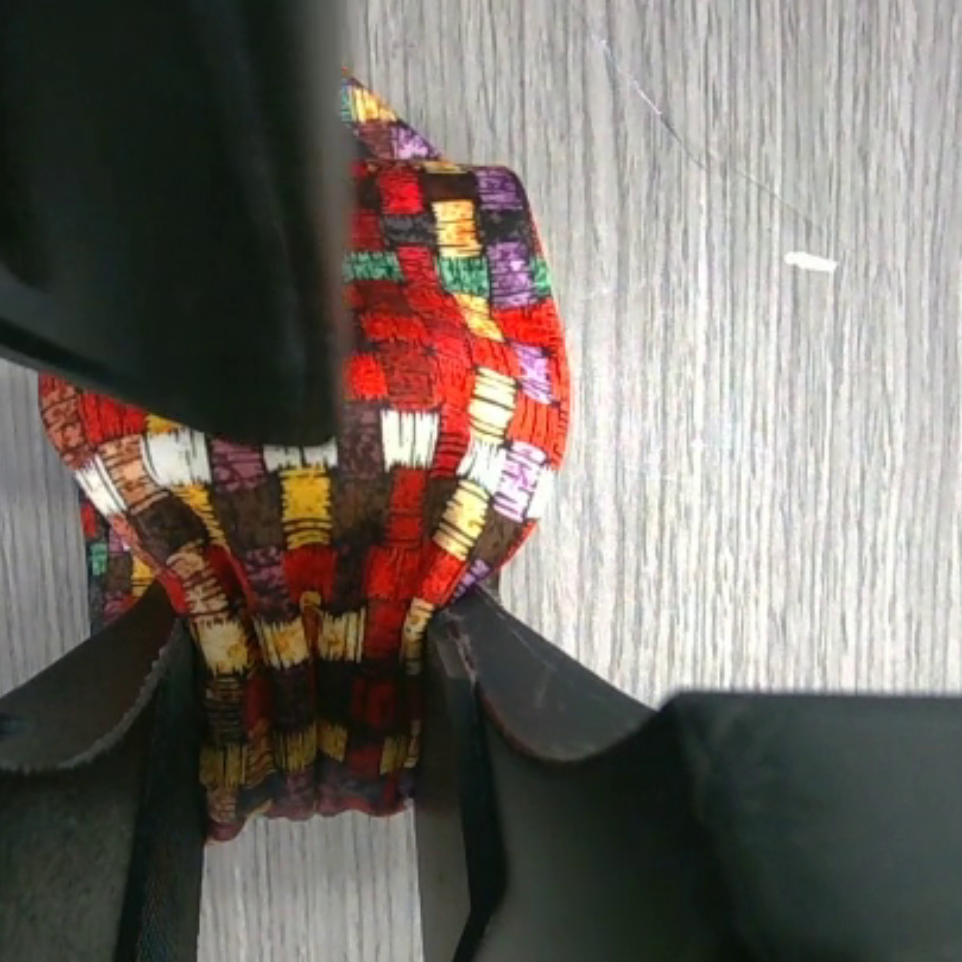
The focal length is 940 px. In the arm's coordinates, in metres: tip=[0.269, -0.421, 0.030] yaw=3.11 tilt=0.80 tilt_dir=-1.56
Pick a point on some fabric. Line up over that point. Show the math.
Fabric: at (307, 564)
Where the gripper would land: (328, 533)
Error right in the image ≈ 0.000 m
Error up in the image ≈ 0.008 m, after correcting for the viewing angle (in raw pixels, the point is below the landing spot)
Image right, in the arm's axes = (cos(yaw), sin(yaw)) = (cos(3.11), sin(3.11)) = (-1.000, 0.032)
Image up, in the arm's axes = (-sin(yaw), cos(yaw)) = (-0.032, -1.000)
Move = error right × image right + error up × image up = 0.000 × (-1.000, 0.032) + 0.008 × (-0.032, -1.000) = (0.000, -0.008) m
New position = tip + move = (0.269, -0.421) + (0.000, -0.008) = (0.269, -0.429) m
Length of the move = √(0.000² + (-0.008)²) = 0.008 m
Lined up before moving (within 0.02 m)? 0.008 < 0.02, so yes
